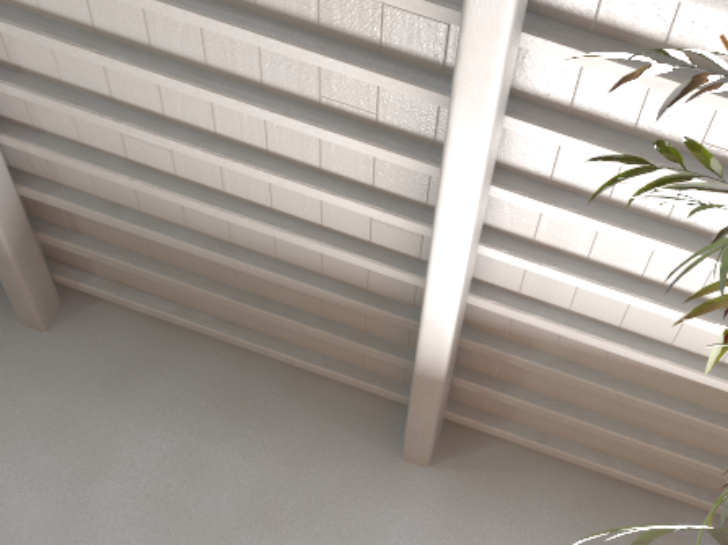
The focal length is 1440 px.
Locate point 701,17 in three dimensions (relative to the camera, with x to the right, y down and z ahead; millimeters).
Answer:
(891, -674, 3828)

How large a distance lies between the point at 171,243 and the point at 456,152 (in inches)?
84.7

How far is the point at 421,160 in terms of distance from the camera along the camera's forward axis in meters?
4.86

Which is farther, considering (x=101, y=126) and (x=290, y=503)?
(x=290, y=503)

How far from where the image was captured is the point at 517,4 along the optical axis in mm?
3661

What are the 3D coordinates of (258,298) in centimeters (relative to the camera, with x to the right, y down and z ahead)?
(-47, 12, 649)

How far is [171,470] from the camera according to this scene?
6.86 meters

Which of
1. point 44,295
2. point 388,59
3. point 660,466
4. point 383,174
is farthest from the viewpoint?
point 44,295

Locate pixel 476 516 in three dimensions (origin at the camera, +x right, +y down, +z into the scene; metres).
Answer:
(0.53, 1.16, 6.79)

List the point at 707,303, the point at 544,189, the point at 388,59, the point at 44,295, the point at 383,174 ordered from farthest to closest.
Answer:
1. the point at 44,295
2. the point at 383,174
3. the point at 544,189
4. the point at 388,59
5. the point at 707,303

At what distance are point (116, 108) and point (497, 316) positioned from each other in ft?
5.57

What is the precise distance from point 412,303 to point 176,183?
108 cm

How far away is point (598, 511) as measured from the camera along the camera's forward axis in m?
6.81

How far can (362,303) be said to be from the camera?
6022mm

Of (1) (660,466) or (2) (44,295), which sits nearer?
(1) (660,466)

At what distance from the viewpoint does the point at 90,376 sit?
278 inches

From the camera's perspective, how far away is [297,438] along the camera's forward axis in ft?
22.8

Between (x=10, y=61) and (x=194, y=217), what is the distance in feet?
3.33

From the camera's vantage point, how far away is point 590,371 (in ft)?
19.4

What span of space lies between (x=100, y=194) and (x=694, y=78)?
401 cm

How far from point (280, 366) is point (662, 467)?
191 cm

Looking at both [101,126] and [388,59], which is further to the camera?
[101,126]

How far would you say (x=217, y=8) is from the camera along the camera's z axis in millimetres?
4581
